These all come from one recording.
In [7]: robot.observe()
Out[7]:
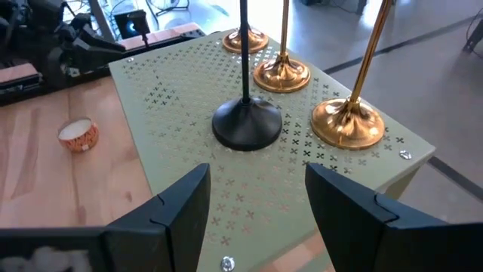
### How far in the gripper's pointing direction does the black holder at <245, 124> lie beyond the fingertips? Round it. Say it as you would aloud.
eleven centimetres

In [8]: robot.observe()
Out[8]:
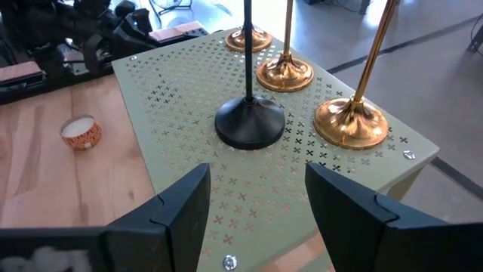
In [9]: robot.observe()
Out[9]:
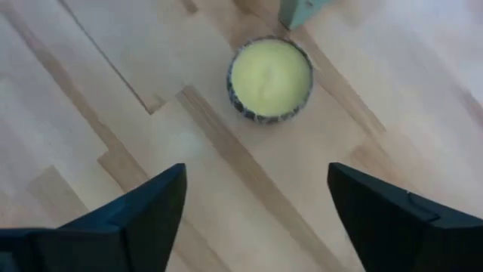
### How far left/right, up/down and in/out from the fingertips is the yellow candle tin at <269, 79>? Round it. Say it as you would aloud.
right one centimetre, up three centimetres, forward eight centimetres

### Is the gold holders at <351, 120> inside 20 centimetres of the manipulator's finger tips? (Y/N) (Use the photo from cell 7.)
Y

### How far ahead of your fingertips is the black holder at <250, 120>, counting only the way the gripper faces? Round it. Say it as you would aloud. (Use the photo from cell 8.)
eleven centimetres

